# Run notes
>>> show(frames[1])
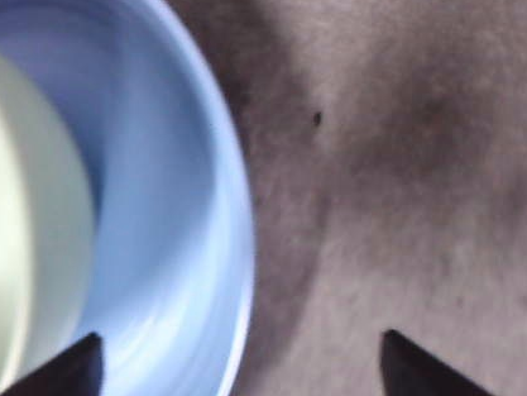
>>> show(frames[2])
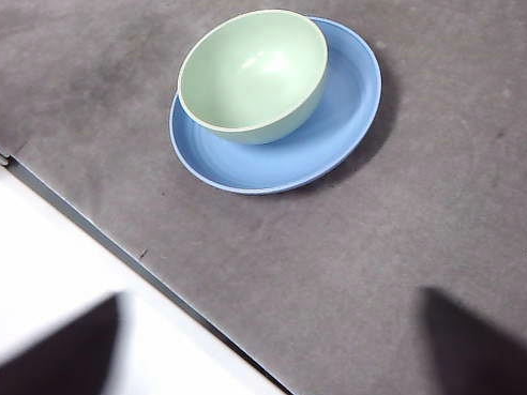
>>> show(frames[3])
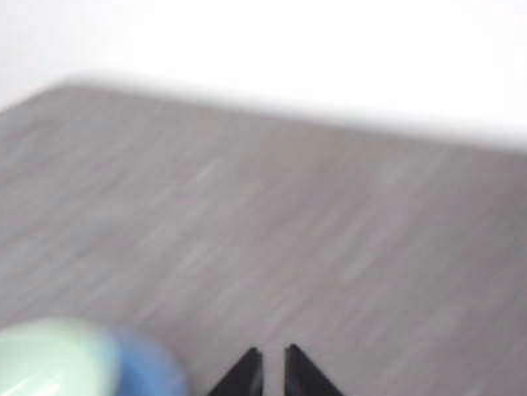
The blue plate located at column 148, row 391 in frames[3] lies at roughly 0.430 meters from the camera.
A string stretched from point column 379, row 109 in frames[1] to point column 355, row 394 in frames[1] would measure 0.083 meters.
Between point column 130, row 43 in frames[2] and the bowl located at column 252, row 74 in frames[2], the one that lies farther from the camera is point column 130, row 43 in frames[2].
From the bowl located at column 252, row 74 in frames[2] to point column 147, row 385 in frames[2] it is 0.289 meters.
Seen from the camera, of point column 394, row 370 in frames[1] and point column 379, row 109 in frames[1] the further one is point column 379, row 109 in frames[1].
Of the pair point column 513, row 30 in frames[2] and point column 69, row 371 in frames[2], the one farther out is point column 513, row 30 in frames[2].
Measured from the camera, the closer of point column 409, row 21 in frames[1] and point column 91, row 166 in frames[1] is point column 409, row 21 in frames[1].
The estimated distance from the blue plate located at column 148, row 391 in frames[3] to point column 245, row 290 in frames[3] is 0.143 meters.
